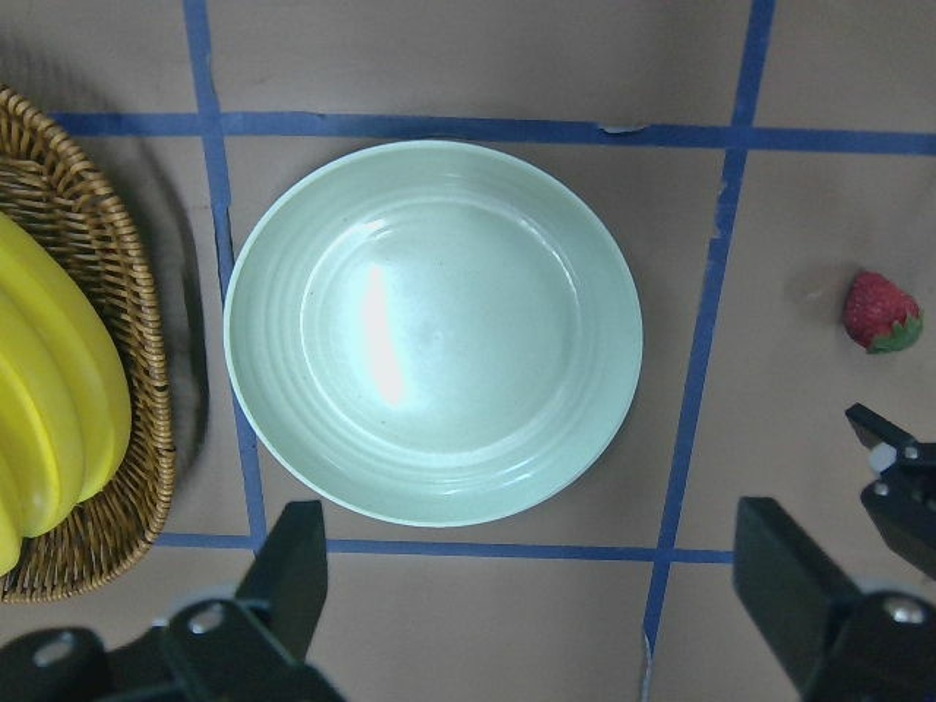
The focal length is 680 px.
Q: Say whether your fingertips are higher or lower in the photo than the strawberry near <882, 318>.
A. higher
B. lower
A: B. lower
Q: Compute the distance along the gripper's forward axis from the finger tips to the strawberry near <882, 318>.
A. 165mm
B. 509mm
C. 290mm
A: A. 165mm
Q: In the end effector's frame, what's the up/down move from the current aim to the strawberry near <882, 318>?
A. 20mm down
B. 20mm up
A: B. 20mm up
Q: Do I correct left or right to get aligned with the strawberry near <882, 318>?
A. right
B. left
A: A. right
